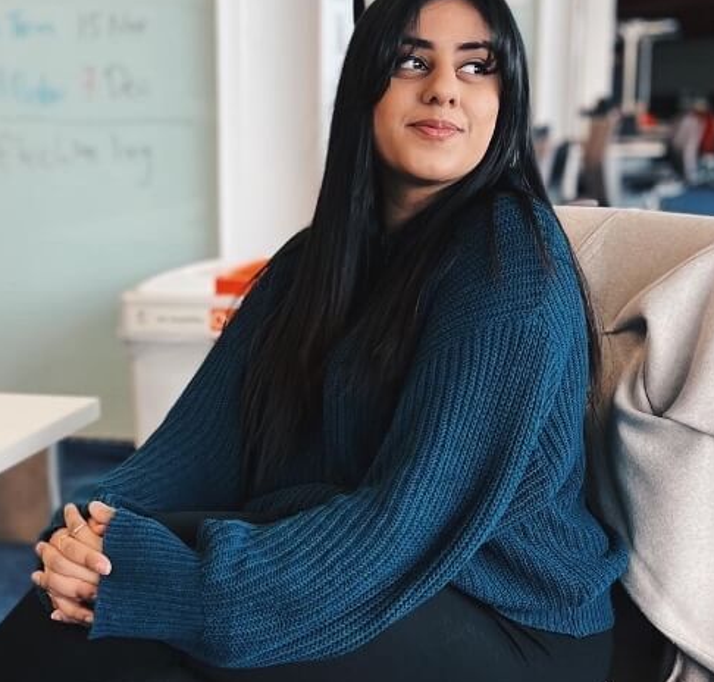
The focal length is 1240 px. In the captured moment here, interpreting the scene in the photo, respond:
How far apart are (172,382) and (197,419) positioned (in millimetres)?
1306

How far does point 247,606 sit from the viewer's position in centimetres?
112

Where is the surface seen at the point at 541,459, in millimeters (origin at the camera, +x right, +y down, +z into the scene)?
(178, 115, 1210)

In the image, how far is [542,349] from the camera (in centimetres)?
119

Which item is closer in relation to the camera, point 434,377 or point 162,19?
point 434,377

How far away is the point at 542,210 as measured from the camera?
1.33m

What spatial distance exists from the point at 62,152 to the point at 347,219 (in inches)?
82.3

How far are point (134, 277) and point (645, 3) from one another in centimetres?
1131

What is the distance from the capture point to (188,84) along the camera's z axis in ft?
10.5

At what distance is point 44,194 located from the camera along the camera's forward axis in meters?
3.36

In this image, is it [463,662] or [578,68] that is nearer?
[463,662]

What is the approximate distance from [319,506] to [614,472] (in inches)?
12.8

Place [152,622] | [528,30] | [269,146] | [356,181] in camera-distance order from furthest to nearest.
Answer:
[528,30], [269,146], [356,181], [152,622]

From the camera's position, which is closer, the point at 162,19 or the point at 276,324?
the point at 276,324

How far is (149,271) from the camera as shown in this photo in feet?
11.0

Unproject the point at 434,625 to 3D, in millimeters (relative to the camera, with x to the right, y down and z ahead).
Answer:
(73, 267, 1162)

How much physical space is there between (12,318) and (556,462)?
99.6 inches

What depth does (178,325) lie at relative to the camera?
2705mm

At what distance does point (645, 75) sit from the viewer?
671 inches

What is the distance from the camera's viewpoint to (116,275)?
3.37 metres

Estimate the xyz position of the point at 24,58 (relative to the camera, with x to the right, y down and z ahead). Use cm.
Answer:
(-88, -74, 328)

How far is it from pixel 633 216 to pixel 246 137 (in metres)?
1.84

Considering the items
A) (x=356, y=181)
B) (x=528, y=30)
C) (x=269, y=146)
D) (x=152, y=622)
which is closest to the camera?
(x=152, y=622)
